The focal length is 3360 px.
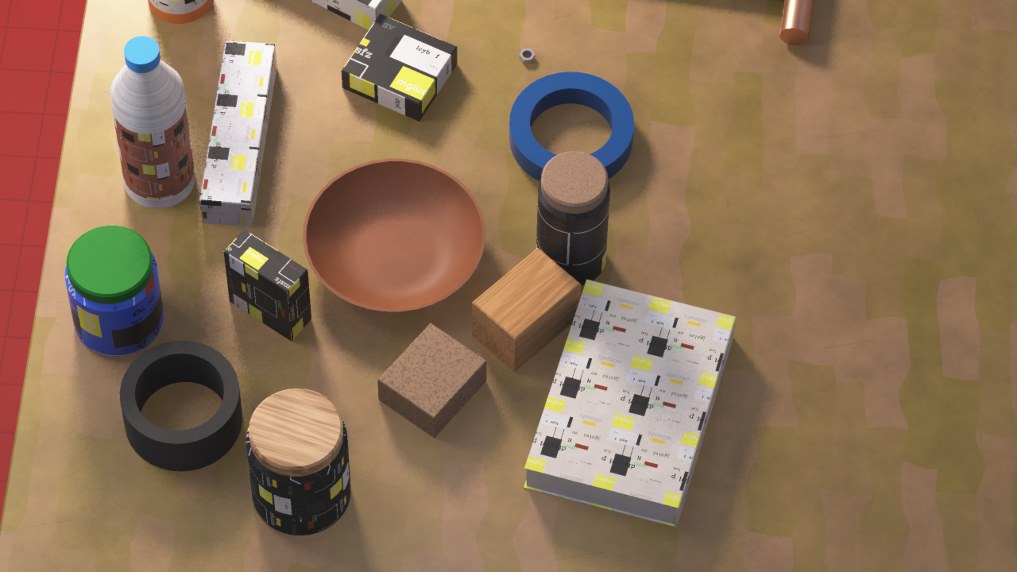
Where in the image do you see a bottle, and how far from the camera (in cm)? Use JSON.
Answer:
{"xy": [152, 127], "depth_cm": 291.0}

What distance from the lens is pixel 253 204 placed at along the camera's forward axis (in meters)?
3.004

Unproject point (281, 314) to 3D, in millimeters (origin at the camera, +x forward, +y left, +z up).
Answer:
(2915, 197, -24)

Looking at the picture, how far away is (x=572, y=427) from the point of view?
112.62 inches

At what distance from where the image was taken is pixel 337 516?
9.308ft

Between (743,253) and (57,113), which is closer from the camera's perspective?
(743,253)

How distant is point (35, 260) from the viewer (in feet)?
12.270

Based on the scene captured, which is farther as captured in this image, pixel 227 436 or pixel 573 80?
pixel 573 80

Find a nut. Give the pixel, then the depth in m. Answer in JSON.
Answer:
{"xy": [527, 52], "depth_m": 3.109}

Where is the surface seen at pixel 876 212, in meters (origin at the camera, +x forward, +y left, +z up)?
(3.023, -0.332, 0.066)

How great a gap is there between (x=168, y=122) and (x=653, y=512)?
21.23 inches

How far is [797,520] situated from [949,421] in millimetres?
168

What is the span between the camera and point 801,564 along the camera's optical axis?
111.51 inches

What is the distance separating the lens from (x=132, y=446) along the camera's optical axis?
2.883 meters

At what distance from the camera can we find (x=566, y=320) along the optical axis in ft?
9.653

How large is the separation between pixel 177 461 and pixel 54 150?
3.393ft

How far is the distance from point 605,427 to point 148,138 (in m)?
0.471

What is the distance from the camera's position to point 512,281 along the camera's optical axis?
9.554ft

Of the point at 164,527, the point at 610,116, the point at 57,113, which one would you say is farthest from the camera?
the point at 57,113
